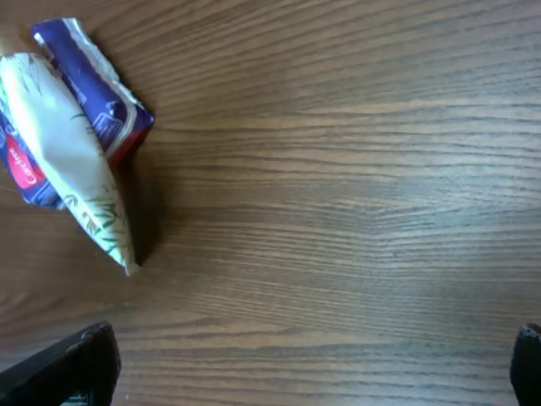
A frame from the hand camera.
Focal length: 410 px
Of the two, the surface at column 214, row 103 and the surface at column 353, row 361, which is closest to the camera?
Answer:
Looks like the surface at column 353, row 361.
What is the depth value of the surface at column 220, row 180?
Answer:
Estimated at 34.4 cm.
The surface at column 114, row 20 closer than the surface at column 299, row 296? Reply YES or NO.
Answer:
NO
